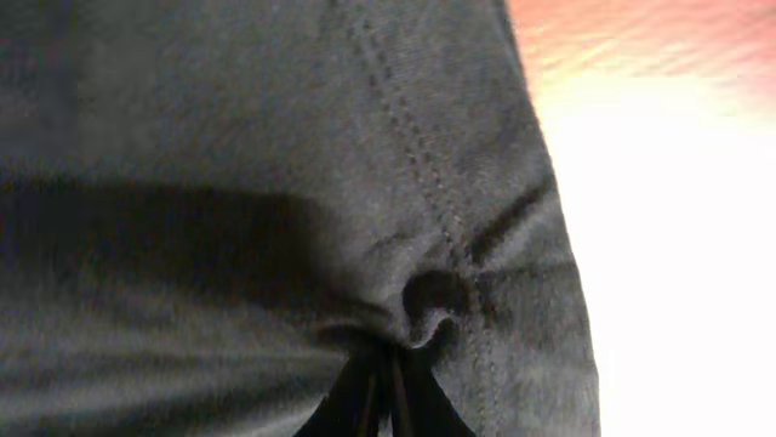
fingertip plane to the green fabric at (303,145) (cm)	1
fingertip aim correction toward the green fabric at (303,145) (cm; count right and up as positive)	[-2, +5]
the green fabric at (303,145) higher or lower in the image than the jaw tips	higher
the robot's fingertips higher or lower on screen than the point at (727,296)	lower
